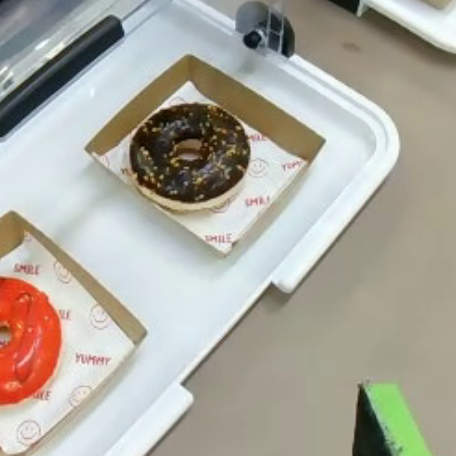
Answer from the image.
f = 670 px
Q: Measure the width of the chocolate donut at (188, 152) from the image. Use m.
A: 0.090
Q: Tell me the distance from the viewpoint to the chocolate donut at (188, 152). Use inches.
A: 20.2
